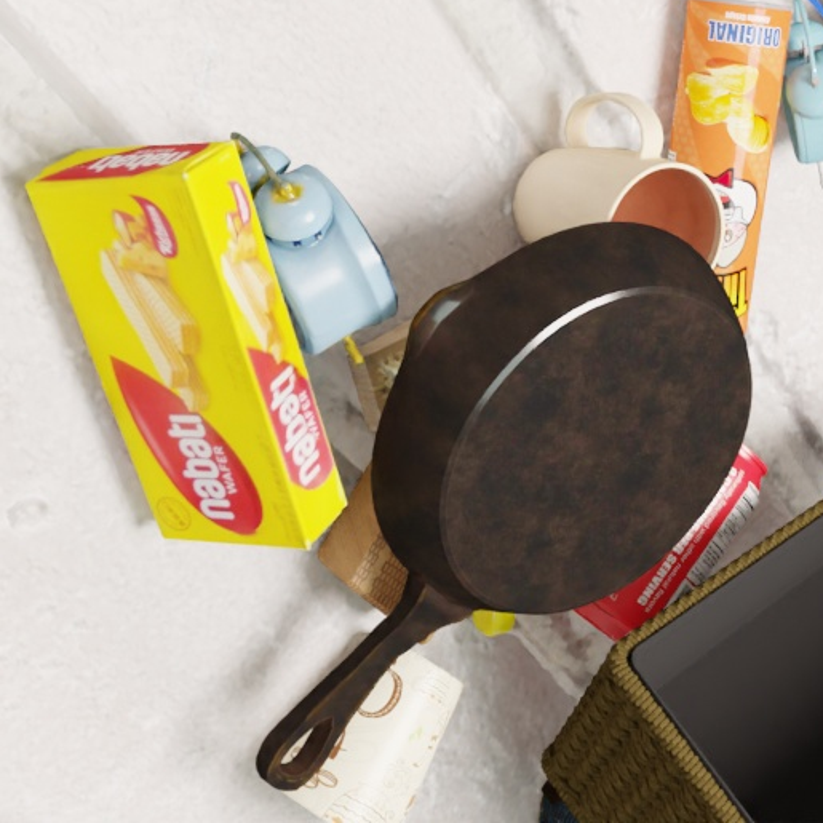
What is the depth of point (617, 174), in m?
0.778
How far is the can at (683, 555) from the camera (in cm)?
92.9
